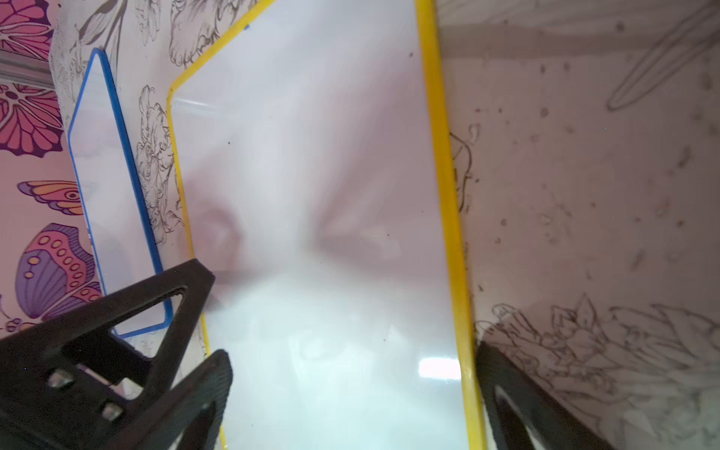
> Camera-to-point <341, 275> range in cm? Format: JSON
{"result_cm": 13.1}
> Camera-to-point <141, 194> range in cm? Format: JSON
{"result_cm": 26.6}
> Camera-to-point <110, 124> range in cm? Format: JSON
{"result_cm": 28.6}
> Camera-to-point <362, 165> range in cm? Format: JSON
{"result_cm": 11.7}
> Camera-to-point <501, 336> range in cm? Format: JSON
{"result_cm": 9.4}
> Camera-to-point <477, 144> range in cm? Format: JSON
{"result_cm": 9.1}
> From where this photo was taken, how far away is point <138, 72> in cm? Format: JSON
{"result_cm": 23.9}
